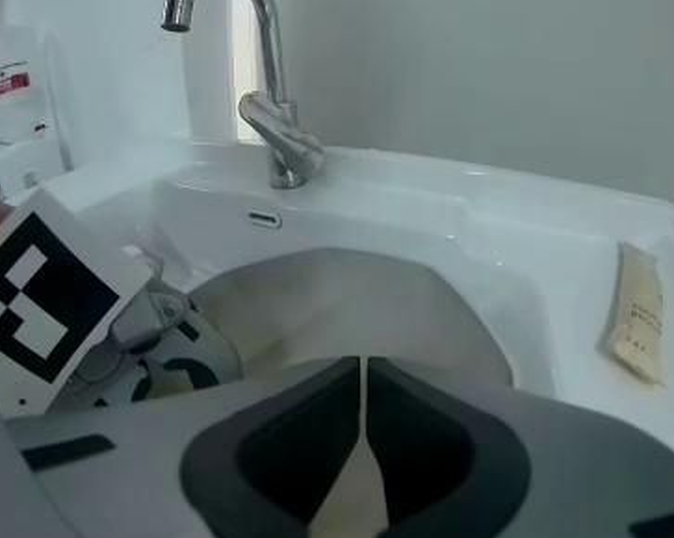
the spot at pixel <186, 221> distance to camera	40.0cm
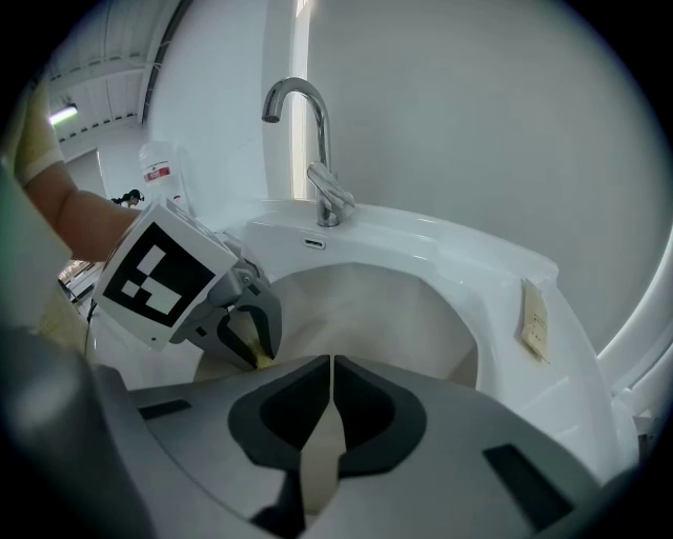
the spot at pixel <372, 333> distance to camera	24.3cm
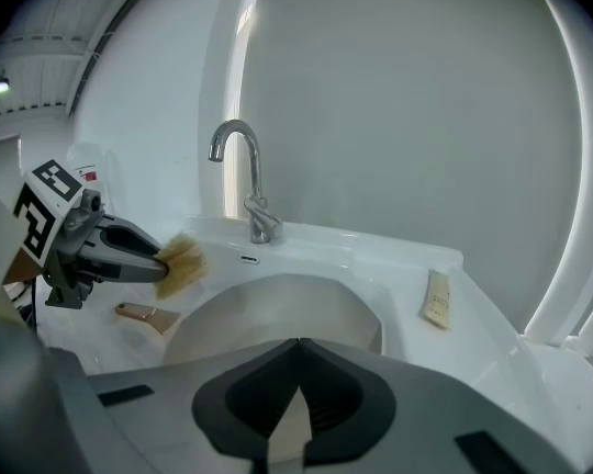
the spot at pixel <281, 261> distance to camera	34.5cm
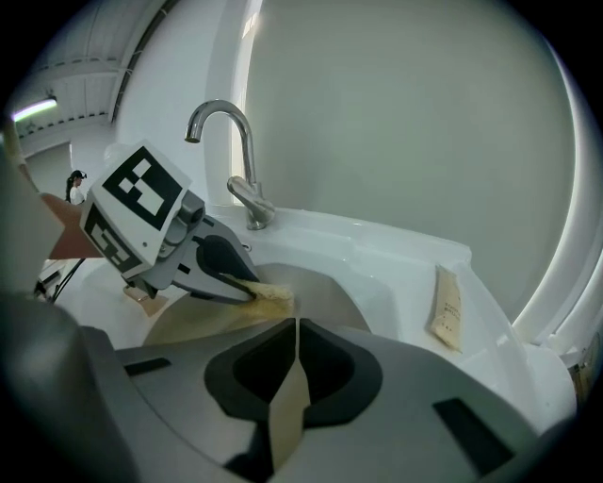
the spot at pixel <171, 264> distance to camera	9.8cm
